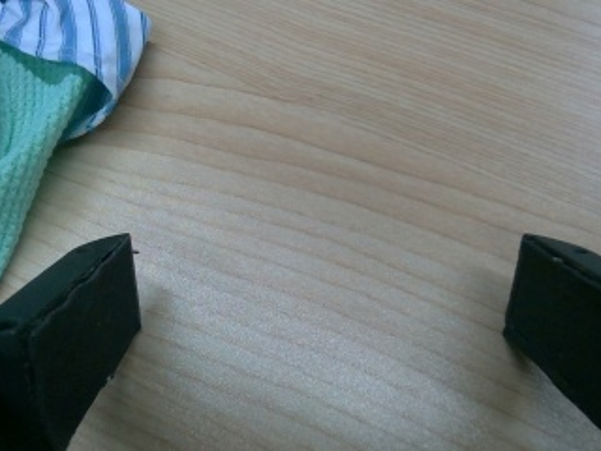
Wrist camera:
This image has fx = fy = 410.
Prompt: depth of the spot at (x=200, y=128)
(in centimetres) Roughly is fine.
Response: Roughly 12 centimetres.

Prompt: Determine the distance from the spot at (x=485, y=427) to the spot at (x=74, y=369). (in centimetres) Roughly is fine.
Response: About 8 centimetres.

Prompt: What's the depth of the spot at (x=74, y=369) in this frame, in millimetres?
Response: About 63 millimetres from the camera.

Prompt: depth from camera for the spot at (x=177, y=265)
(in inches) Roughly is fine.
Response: Looks like 4 inches.

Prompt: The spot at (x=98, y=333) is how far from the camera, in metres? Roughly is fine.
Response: It's about 0.07 metres away.

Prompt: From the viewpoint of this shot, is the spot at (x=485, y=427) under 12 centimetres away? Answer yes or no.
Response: Yes

